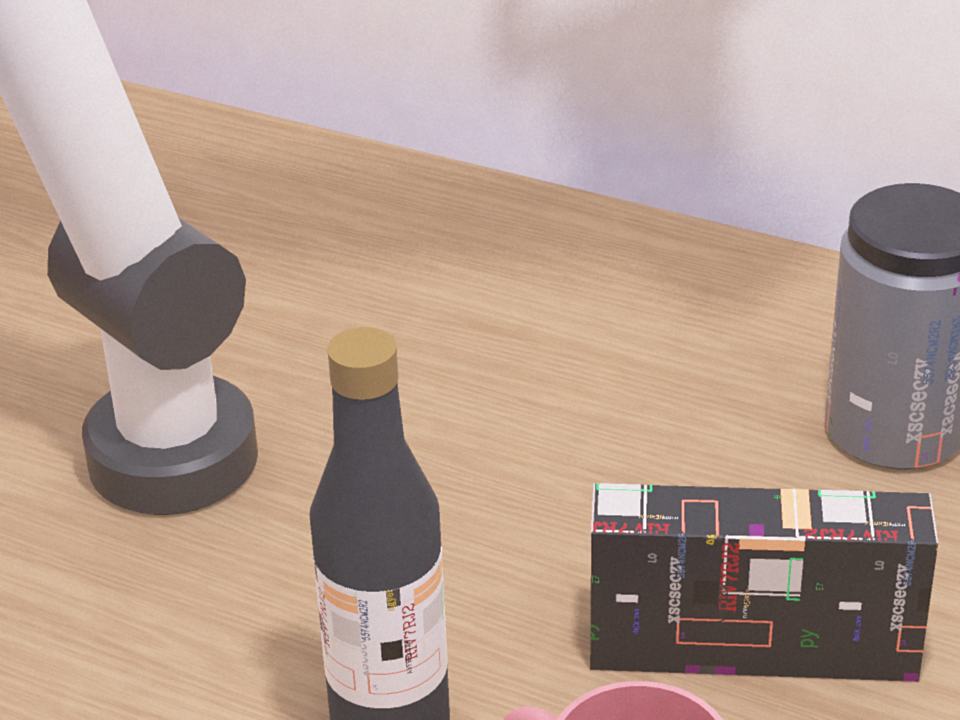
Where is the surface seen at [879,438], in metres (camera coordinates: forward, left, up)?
(1.153, -0.225, -0.044)

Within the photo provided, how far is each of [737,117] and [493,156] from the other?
207 millimetres

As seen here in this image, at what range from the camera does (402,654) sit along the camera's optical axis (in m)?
0.956

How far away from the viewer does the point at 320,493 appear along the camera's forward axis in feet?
3.039

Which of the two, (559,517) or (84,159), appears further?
(559,517)

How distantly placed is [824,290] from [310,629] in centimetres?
43.5

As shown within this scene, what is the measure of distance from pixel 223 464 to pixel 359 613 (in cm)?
23.3

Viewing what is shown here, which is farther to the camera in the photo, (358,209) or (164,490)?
(358,209)

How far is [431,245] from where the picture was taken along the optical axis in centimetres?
137.2

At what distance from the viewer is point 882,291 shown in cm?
109.8

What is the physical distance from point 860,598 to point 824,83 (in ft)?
1.567

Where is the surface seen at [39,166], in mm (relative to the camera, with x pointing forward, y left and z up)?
(1031, 222, 98)

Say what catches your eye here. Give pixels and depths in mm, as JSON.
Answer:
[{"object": "bottle", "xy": [377, 548], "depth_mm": 916}]

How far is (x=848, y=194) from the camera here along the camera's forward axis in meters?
1.409

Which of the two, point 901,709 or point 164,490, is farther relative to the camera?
point 164,490

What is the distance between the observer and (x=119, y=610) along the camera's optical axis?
1093 mm

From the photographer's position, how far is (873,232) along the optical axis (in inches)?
43.27

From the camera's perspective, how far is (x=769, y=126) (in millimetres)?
1408
